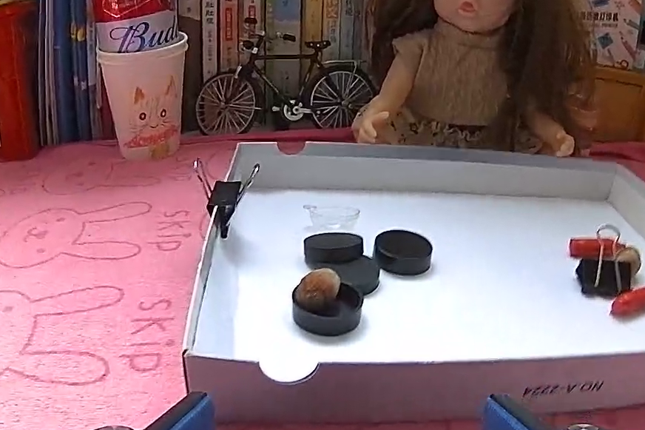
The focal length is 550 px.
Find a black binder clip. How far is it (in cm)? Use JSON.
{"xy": [222, 194], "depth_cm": 30.5}
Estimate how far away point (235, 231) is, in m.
0.34
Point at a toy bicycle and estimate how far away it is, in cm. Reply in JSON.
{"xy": [333, 90], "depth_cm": 51.0}
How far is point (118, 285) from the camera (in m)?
0.29
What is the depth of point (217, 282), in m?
0.27
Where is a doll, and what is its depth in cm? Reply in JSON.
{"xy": [481, 44], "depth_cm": 42.2}
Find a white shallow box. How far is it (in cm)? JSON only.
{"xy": [501, 317], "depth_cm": 28.4}
